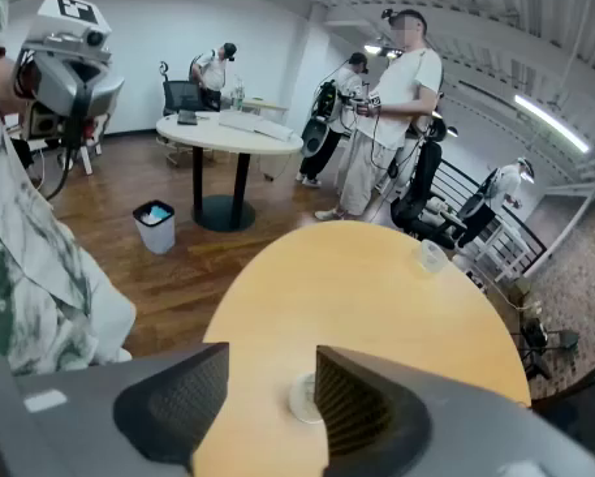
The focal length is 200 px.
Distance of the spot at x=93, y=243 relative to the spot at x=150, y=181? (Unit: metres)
approximately 0.938 m
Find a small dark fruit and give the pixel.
small dark fruit not found
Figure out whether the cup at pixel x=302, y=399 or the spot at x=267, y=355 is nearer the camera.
the cup at pixel x=302, y=399
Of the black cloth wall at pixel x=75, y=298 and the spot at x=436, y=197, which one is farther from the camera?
black cloth wall not visible
